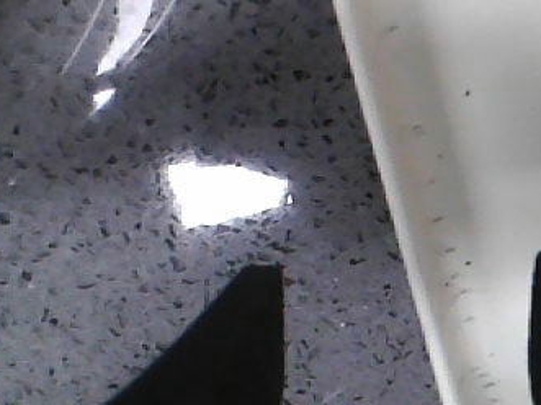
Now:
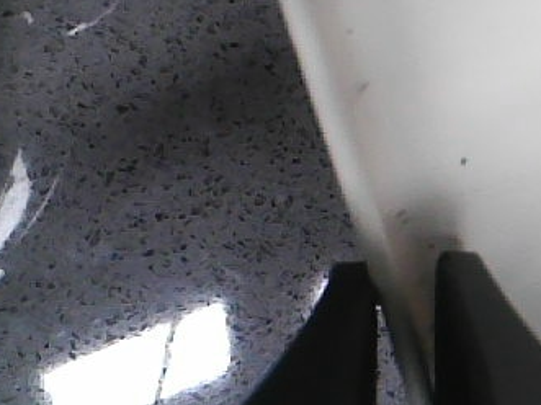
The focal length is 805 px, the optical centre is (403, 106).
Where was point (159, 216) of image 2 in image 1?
[298, 75]
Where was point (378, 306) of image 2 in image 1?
on the gripper
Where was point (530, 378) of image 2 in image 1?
on the gripper
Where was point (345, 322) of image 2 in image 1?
on the gripper
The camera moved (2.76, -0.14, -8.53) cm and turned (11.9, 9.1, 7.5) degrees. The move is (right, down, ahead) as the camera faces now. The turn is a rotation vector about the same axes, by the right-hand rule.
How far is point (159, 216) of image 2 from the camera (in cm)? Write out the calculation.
Match in image 1: (298, 75)
Lens distortion: small
Corrected for the turn = (298, 75) rotated by (-11.9, -9.1, -7.5) degrees = (169, 269)
Shift in y = 269 - 216 = 53 px
Pixels from centre = 269 - 106 = 163 px
Depth = (focal length · move down - pixels from centre · move ahead) / shift = (805 · (-0.14) - 163 · (-8.53)) / 53 = (-112.7 - (-1390.39)) / 53 = 1277.69 / 53 = 24.1 cm
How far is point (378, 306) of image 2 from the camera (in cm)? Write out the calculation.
Match in image 1: it moves with the camera, so can't triangulate
Depth by eye ≈ 9.8 cm
